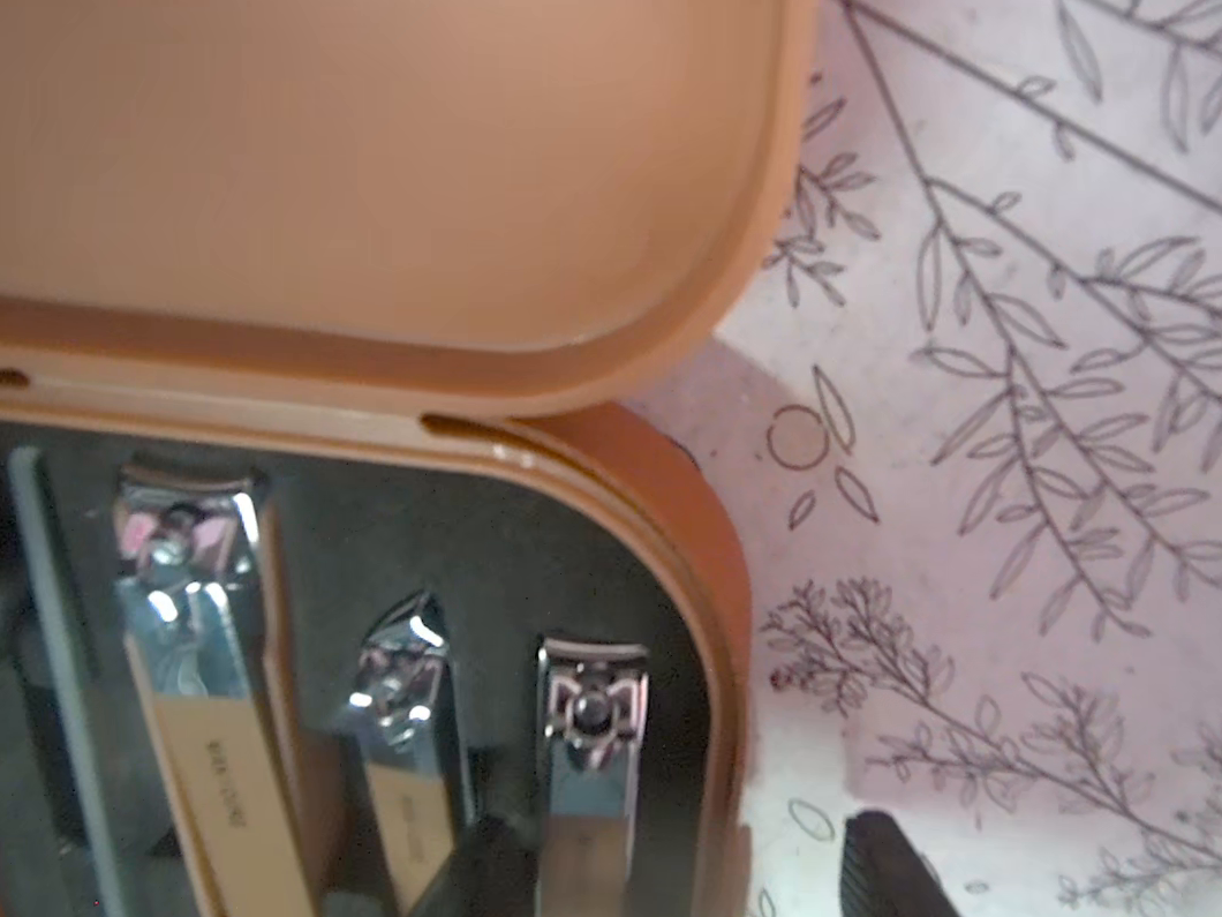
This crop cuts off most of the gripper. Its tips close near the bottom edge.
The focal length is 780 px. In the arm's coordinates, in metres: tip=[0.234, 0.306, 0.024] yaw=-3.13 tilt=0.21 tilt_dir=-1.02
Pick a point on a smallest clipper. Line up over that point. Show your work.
Smallest clipper: at (588, 793)
Where the gripper would land: (683, 861)
Error right in the picture ≈ -0.012 m
Error up in the picture ≈ 0.009 m
Picture right, in the arm's axes = (cos(yaw), sin(yaw)) = (cos(-3.13), sin(-3.13)) = (-1.000, -0.012)
Picture up, in the arm's axes = (-sin(yaw), cos(yaw)) = (0.012, -1.000)
Move = error right × picture right + error up × picture up = -0.012 × (-1.000, -0.012) + 0.009 × (0.012, -1.000) = (0.012, -0.009) m
Goal = tip + move = (0.234, 0.306) + (0.012, -0.009) = (0.246, 0.297) m
Length of the move = √(0.012² + (-0.009)²) = 0.015 m
Lined up to begin with (within 0.02 m)? 0.015 < 0.02, so yes
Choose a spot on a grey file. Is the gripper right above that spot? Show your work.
Grey file: at (84, 766)
Where the gripper would land: (683, 861)
Error right in the picture ≈ -0.079 m
Error up in the picture ≈ 0.007 m
Picture right, in the arm's axes = (cos(yaw), sin(yaw)) = (cos(-3.13), sin(-3.13)) = (-1.000, -0.012)
Picture up, in the arm's axes = (-sin(yaw), cos(yaw)) = (0.012, -1.000)
Move = error right × picture right + error up × picture up = -0.079 × (-1.000, -0.012) + 0.007 × (0.012, -1.000) = (0.079, -0.006) m
Goal = tip + move = (0.234, 0.306) + (0.079, -0.006) = (0.313, 0.300) m
Length of the move = √(0.079² + (-0.006)²) = 0.079 m
Lined up (within 0.02 m)? 0.079 ≥ 0.02, so no
